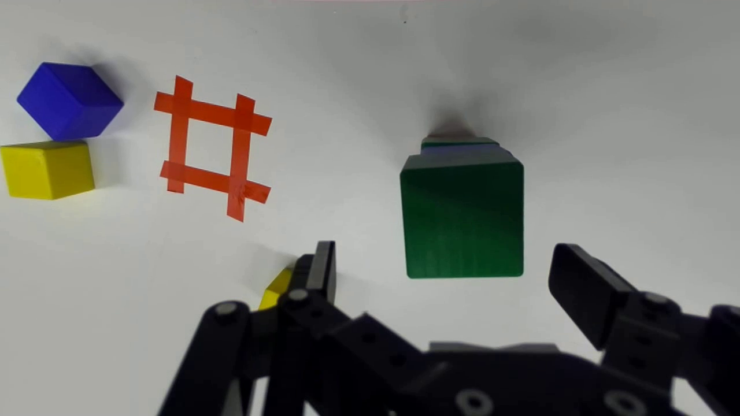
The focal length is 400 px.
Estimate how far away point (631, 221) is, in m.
0.347
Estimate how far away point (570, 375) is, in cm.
8.0
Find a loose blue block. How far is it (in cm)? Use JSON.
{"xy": [69, 103], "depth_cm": 34.9}
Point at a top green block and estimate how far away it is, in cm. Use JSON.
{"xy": [462, 219], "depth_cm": 16.4}
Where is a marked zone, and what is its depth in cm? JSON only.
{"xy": [212, 148], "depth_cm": 39.2}
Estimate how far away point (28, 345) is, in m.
0.502
